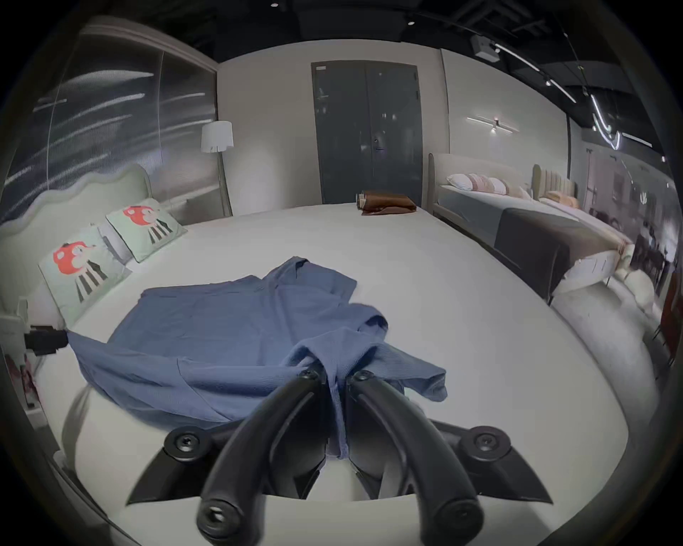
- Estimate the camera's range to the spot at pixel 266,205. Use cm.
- 262.6 centimeters or so.
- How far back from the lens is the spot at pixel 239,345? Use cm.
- Looks like 27.7 centimeters.
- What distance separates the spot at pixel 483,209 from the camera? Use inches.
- 59.8 inches, roughly.
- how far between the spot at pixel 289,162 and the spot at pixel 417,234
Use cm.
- Somewhere around 236.5 centimeters.
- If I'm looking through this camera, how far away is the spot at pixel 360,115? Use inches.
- Depth: 82.9 inches.
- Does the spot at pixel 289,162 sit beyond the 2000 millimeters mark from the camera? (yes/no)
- yes
